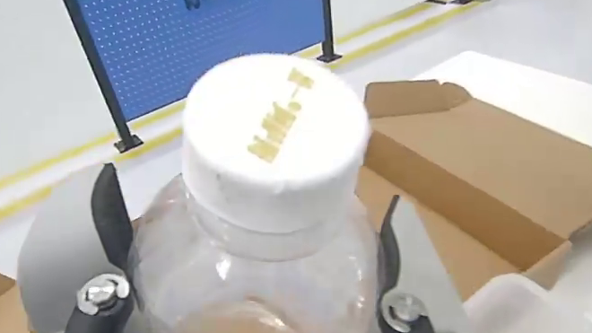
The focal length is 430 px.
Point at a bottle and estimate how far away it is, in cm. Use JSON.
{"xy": [256, 249], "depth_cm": 8.8}
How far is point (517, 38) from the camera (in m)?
2.959
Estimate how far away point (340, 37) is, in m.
3.128
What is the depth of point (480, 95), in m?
0.749
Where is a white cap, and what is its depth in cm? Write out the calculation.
Location: (276, 134)
Edges: (183, 142), (365, 146)
Apparent size = √((365 - 183)² + (146 - 142)²) = 182 px
Real size ≈ 3.3 cm
Distance from the camera = focal length · real size / apparent size = 430 · 3.3 / 182 = 7.8 cm
